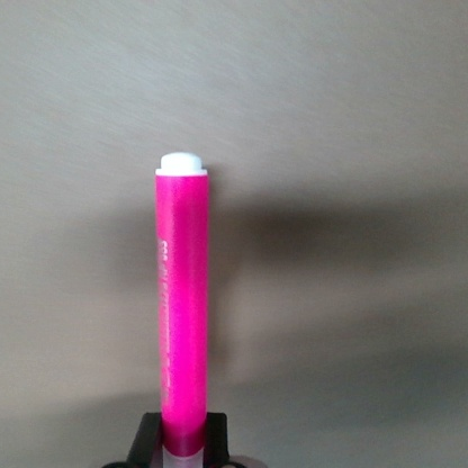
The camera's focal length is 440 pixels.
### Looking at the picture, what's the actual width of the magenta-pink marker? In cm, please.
around 1.4 centimeters

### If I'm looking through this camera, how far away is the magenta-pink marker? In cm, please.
around 12.0 centimeters

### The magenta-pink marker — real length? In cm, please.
around 9.6 centimeters

